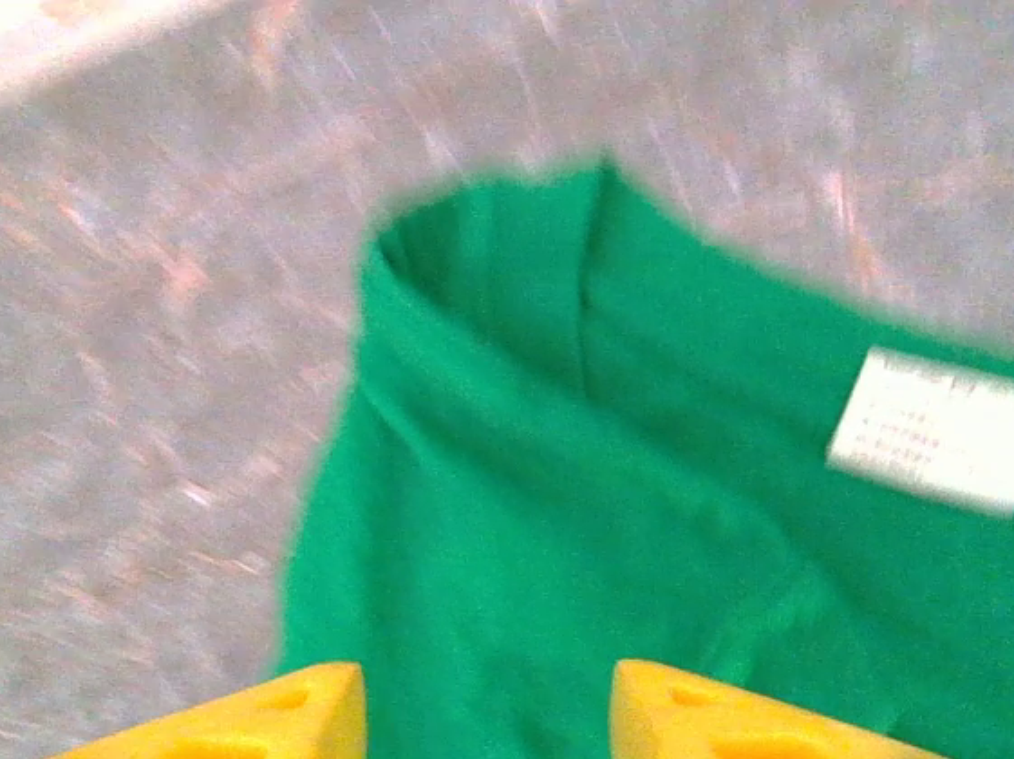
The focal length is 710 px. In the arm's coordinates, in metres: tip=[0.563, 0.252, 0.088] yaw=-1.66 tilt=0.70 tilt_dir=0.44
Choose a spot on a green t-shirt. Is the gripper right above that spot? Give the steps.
Green t-shirt: at (622, 526)
Where the gripper would land: (594, 635)
Offset right in the picture ~ 0.006 m
Offset up in the picture ~ 0.022 m
Picture right, in the arm's axes = (cos(yaw), sin(yaw)) = (cos(-1.66), sin(-1.66)) = (-0.089, -0.996)
Picture up, in the arm's axes = (-sin(yaw), cos(yaw)) = (0.996, -0.089)
Move = offset right * picture right + offset up * picture up = 0.006 * (-0.089, -0.996) + 0.022 * (0.996, -0.089) = (0.021, -0.008) m
Target = tip + move = (0.563, 0.252) + (0.021, -0.008) = (0.584, 0.244) m
Length of the move = sqrt(0.021**2 + (-0.008)**2) = 0.022 m
Lined up (within 0.02 m)? 0.022 >= 0.02, so no
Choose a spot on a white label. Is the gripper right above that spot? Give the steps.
White label: at (944, 429)
Where the gripper would land: (594, 635)
Offset right in the picture ~ 0.065 m
Offset up in the picture ~ 0.039 m
Picture right, in the arm's axes = (cos(yaw), sin(yaw)) = (cos(-1.66), sin(-1.66)) = (-0.089, -0.996)
Picture up, in the arm's axes = (-sin(yaw), cos(yaw)) = (0.996, -0.089)
Move = offset right * picture right + offset up * picture up = 0.065 * (-0.089, -0.996) + 0.039 * (0.996, -0.089) = (0.033, -0.068) m
Target = tip + move = (0.563, 0.252) + (0.033, -0.068) = (0.596, 0.184) m
Length of the move = sqrt(0.033**2 + (-0.068)**2) = 0.076 m
Lined up (within 0.02 m)? 0.076 >= 0.02, so no
